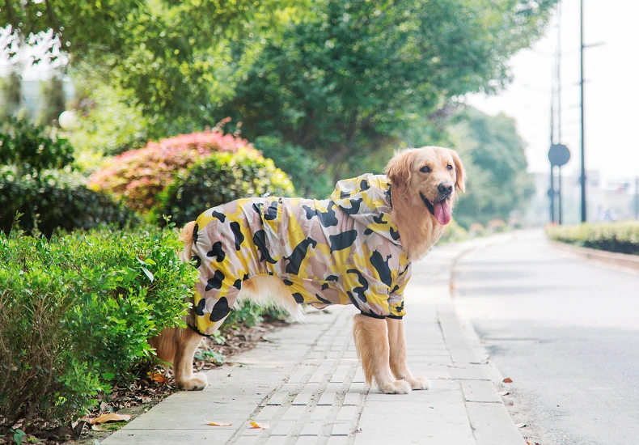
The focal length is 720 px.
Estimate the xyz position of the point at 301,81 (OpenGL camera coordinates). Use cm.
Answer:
(-45, 350, -1792)

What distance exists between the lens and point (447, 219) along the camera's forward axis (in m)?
5.17

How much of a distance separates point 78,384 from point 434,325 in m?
5.74

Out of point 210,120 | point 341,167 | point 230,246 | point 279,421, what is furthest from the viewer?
point 341,167

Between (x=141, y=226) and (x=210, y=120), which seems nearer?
(x=141, y=226)

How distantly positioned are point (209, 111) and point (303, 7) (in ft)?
25.6

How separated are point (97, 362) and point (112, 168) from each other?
354 inches

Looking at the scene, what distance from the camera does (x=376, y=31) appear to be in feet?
59.1

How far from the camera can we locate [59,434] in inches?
150

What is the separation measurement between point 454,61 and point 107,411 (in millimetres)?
15751

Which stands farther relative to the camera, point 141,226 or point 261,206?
point 141,226

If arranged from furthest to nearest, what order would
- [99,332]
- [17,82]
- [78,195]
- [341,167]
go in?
[17,82] → [341,167] → [78,195] → [99,332]

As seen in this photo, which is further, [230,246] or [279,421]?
[230,246]

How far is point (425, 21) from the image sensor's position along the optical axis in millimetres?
18109

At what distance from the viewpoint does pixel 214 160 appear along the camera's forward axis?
9289mm

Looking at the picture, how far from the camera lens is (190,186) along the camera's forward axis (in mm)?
9125

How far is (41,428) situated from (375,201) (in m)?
2.71

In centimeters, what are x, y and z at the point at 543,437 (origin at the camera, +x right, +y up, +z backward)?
(135, -129, -435)

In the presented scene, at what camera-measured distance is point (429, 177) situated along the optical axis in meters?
5.17

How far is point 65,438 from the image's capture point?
3.82m

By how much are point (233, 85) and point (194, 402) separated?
14.2 metres

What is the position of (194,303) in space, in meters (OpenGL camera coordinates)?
(-0.90, -0.58, -5.18)

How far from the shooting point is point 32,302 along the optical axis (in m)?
3.48
